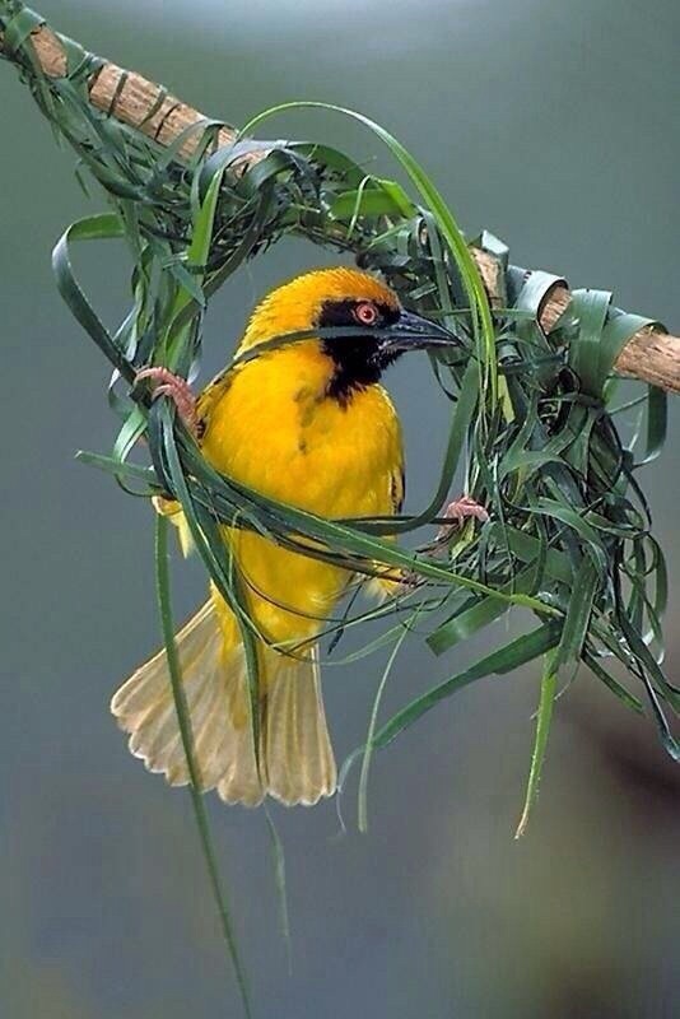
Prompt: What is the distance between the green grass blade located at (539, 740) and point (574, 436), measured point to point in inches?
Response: 2.5 inches

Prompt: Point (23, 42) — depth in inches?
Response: 15.0 inches

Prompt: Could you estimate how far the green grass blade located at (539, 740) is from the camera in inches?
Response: 14.1 inches

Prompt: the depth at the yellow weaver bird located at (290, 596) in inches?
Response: 18.8 inches

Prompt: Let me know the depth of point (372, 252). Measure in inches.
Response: 15.4 inches

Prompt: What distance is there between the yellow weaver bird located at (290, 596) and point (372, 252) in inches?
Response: 4.7 inches

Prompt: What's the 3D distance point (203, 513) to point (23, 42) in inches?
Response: 4.4 inches

